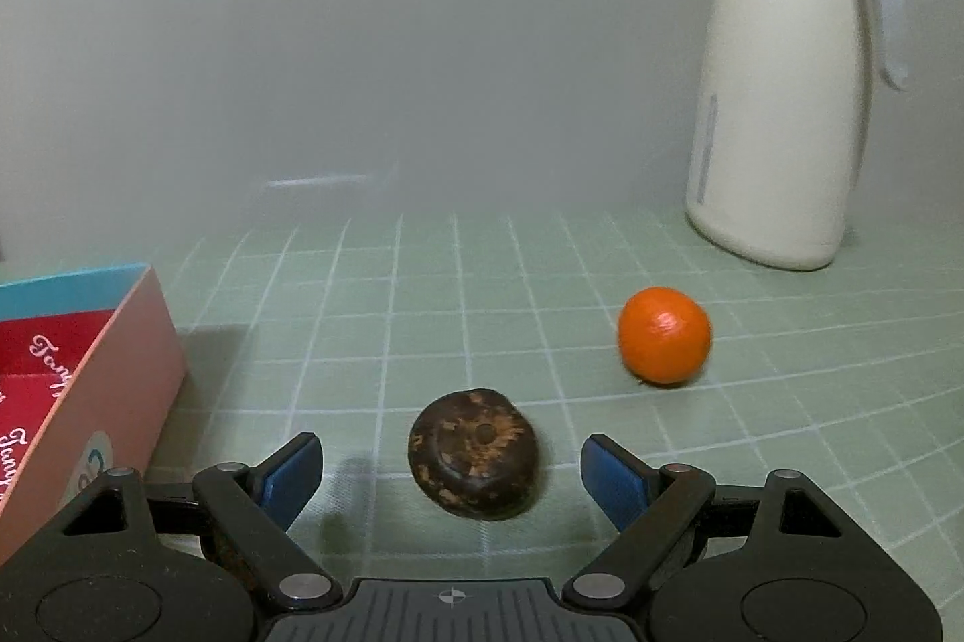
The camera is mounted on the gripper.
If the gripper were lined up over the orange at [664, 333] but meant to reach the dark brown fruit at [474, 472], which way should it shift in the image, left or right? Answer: left
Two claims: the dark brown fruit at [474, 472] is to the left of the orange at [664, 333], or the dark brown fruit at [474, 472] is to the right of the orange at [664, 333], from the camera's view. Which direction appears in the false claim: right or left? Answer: right
